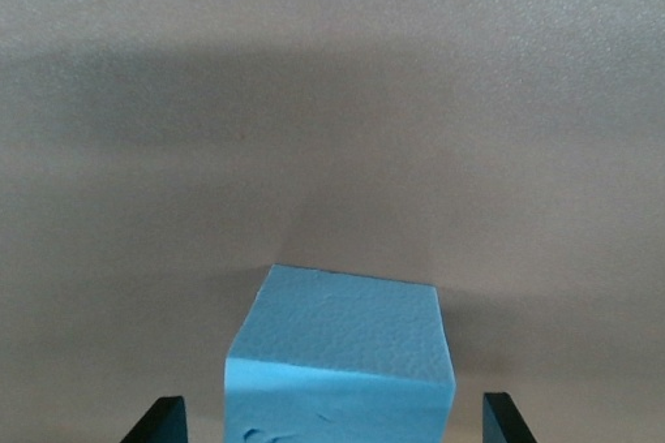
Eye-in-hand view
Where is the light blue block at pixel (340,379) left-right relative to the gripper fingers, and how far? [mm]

right: 3 mm

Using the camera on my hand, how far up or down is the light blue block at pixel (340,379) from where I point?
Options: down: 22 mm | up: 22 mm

up: 22 mm

